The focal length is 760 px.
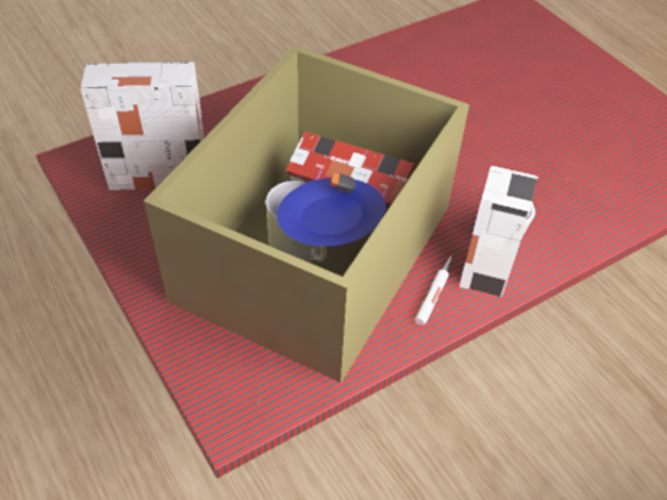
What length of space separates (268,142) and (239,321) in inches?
12.67

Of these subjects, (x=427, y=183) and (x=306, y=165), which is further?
(x=306, y=165)

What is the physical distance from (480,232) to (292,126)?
0.402 metres

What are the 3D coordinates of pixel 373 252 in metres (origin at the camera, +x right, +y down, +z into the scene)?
(0.051, 0.004, 0.967)

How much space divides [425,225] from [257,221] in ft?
0.933

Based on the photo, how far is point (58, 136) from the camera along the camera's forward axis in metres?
2.783

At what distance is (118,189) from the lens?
4.346 feet

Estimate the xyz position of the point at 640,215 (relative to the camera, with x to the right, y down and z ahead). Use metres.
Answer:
(0.529, -0.060, 1.320)

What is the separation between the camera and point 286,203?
44.42 inches

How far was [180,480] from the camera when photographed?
192.7 cm

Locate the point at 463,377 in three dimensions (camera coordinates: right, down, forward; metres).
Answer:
(0.371, 0.364, 2.156)

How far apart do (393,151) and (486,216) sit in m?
0.255

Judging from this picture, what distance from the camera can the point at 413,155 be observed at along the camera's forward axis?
1.259 metres

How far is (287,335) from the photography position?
106.2cm

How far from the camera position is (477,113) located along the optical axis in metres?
1.489

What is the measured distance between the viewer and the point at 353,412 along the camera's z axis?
2072 millimetres

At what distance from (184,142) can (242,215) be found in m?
0.150

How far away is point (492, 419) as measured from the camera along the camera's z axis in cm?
206.9

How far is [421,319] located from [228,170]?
36.9 centimetres
